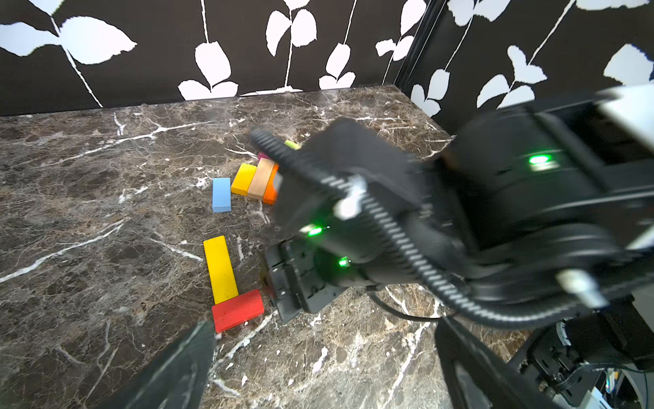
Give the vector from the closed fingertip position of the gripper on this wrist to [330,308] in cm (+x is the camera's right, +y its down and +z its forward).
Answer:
(1.4, 10.0, 24.0)

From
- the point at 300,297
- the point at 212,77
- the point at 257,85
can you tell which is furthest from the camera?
the point at 257,85

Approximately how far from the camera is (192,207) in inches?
15.06

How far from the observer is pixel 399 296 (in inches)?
14.56

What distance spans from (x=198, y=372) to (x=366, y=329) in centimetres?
29.2

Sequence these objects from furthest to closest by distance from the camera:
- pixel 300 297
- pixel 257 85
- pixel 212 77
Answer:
pixel 257 85 → pixel 212 77 → pixel 300 297

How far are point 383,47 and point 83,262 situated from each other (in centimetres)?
88.4

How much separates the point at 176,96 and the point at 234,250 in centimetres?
42.8

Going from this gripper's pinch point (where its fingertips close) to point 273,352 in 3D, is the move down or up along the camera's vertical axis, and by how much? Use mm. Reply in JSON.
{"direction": "down", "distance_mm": 131}

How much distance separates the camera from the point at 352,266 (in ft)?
0.59

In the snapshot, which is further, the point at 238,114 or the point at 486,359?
the point at 238,114

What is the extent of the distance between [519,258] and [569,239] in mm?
17

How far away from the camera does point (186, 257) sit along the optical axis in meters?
0.33

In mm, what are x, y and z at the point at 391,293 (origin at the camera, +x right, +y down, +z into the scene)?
(114, 143, 369)

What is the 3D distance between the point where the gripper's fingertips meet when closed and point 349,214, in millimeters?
47

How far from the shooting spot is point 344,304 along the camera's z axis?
13.51 inches

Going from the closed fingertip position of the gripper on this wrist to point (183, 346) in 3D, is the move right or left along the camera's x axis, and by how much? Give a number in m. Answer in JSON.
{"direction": "left", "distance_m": 0.047}

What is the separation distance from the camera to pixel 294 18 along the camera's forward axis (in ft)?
1.87

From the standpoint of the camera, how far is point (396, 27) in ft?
2.39

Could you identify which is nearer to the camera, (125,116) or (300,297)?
(300,297)

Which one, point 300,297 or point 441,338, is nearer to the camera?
point 441,338

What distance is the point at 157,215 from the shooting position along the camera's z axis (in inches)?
14.21

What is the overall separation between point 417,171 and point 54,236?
46.1cm

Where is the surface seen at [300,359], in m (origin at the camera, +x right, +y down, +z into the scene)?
(-0.026, 0.191, 0.290)

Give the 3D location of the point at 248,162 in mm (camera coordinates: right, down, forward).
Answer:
(-148, -69, 468)

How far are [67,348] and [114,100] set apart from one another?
0.47 m

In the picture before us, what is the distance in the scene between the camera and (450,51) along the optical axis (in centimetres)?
72.5
